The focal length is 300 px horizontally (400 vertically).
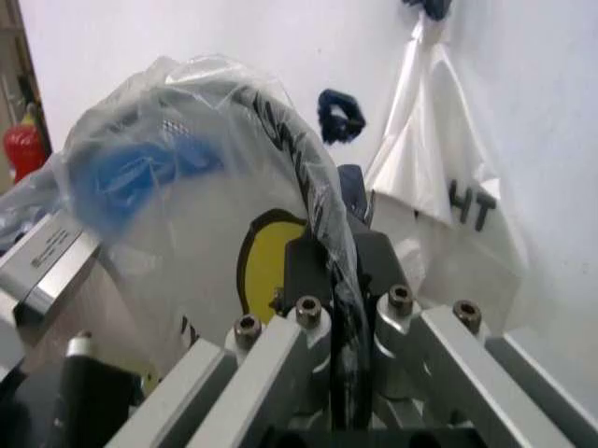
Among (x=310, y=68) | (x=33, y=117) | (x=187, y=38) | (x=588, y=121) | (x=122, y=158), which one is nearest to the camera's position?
(x=122, y=158)

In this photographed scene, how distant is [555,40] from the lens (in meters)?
0.280

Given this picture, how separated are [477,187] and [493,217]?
0.028m

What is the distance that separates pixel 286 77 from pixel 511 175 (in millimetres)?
280

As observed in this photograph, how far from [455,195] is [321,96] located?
0.184 m

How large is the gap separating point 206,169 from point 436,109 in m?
0.261

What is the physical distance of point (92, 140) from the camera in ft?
0.565

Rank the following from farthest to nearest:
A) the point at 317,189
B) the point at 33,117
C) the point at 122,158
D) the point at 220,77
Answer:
the point at 33,117 → the point at 122,158 → the point at 220,77 → the point at 317,189

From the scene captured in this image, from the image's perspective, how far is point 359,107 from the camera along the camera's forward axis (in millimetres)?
375

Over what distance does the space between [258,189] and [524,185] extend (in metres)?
0.309

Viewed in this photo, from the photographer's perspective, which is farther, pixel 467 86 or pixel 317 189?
pixel 467 86

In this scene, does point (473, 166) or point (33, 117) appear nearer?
point (473, 166)

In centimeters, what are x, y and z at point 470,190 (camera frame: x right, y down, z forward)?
(19.1, -3.0, 32.7)

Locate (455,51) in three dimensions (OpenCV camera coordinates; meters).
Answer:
(0.170, -0.139, 0.316)

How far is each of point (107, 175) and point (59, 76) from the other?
23.91 inches

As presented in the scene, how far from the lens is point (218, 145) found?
0.513 ft

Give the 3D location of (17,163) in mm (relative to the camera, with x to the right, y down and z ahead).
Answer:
(-717, -123, 780)

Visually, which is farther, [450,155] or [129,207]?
[450,155]

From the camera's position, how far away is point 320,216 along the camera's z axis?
0.356 ft

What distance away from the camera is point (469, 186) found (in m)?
0.327

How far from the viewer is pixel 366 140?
0.381m

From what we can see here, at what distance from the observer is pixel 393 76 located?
0.349 meters

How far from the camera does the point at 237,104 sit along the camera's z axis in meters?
0.139
